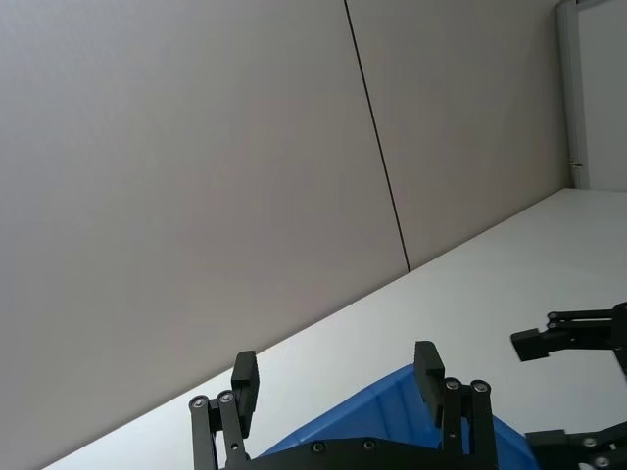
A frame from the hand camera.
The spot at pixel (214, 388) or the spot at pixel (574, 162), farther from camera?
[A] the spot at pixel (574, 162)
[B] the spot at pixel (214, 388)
A
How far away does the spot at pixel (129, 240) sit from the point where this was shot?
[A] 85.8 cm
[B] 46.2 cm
B
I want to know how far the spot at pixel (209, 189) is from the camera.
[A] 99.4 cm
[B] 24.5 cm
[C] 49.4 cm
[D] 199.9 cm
C
